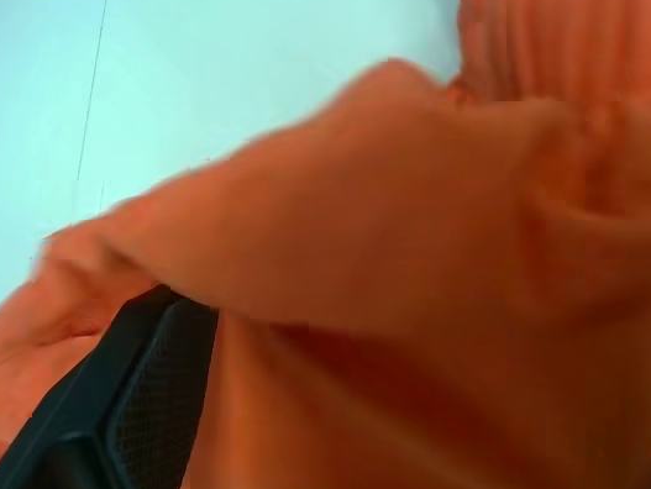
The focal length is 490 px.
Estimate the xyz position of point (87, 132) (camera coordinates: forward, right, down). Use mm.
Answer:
(301, -145, -68)

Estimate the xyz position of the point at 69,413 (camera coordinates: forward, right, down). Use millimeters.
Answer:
(62, -32, 21)

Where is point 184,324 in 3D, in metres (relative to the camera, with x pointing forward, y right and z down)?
(0.082, -0.023, 0.013)

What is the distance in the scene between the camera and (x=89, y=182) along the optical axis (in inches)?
11.01

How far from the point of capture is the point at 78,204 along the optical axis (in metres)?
0.28

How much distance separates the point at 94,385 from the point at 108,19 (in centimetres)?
33.9

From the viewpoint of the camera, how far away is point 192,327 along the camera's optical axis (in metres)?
0.09

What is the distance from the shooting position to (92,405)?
62 millimetres

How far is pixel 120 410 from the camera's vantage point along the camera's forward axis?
2.47 inches

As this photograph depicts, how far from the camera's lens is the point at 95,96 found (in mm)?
310

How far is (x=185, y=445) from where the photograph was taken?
8.1 cm

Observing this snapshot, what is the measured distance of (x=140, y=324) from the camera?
0.243 ft

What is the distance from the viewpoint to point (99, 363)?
0.07 metres
